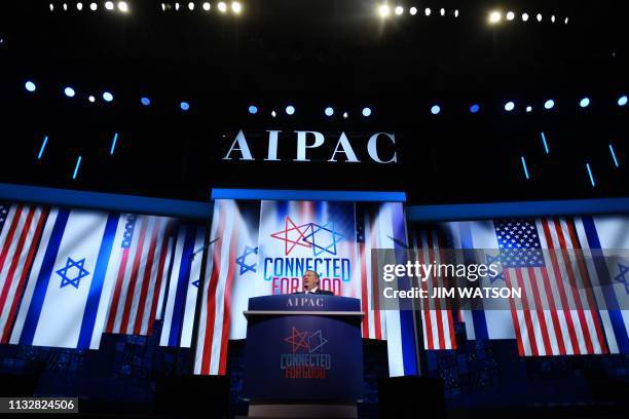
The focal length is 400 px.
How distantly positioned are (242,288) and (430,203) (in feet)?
10.3

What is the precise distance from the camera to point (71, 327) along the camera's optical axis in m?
5.61

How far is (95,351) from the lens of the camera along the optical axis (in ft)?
18.8

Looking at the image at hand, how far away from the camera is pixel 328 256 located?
19.7 ft

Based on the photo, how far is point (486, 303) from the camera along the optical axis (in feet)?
19.7

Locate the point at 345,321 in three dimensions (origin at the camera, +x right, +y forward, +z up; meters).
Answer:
(0.24, 3.07, -0.86)

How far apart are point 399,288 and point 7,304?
217 inches

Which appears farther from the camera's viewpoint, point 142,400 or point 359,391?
point 142,400

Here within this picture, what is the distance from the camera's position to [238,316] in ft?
18.6

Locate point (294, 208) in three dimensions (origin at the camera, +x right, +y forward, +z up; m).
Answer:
(-0.31, 6.33, 0.01)

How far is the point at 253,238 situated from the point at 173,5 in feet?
10.8

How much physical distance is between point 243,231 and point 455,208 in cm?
338

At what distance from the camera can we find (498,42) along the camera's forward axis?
5.38 m

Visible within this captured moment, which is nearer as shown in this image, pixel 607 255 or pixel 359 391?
pixel 359 391

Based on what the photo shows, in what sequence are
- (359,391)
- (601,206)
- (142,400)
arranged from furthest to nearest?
1. (601,206)
2. (142,400)
3. (359,391)

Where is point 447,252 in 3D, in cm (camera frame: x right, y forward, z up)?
(212, 644, -68)

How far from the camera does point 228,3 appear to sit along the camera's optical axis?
5117mm

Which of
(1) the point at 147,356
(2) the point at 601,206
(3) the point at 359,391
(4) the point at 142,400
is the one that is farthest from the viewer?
(1) the point at 147,356

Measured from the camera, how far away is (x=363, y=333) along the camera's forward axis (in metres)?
5.60

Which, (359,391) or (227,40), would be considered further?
(227,40)

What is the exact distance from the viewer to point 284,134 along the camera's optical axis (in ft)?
20.4

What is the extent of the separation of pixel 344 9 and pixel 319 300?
12.8 feet

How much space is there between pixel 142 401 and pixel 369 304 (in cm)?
326
